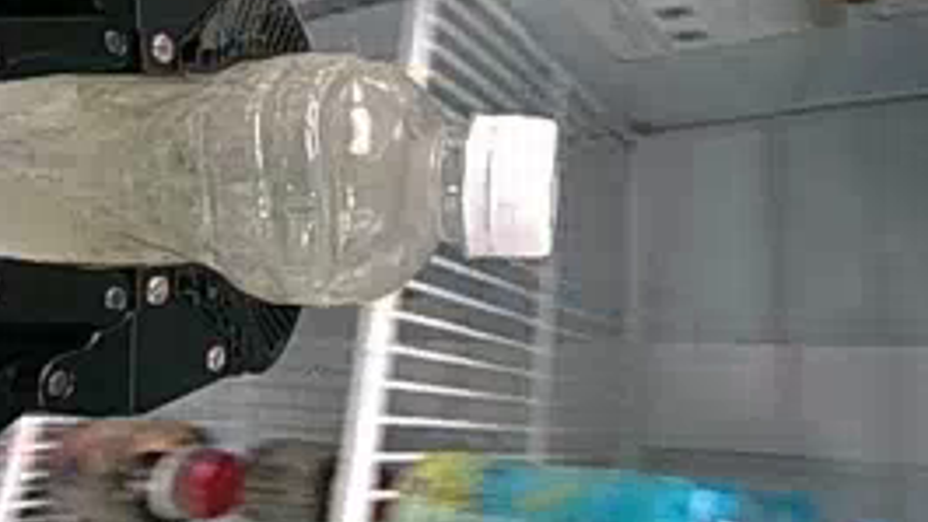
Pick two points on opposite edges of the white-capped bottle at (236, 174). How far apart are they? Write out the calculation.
True span ≈ 3.8 cm
Edge pixels: (236, 68), (236, 282)
Span in the image = 282 - 68 = 214 px
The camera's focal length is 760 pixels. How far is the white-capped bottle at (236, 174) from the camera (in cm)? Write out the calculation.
Depth = focal length * true span / span in the image = 760 * 3.8 / 214 = 13.5 cm
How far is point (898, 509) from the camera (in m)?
0.541
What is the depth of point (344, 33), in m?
0.553
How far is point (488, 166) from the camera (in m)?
0.146
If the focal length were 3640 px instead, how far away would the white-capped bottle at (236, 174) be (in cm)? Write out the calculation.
Depth = focal length * true span / span in the image = 3640 * 3.8 / 214 = 64.6 cm
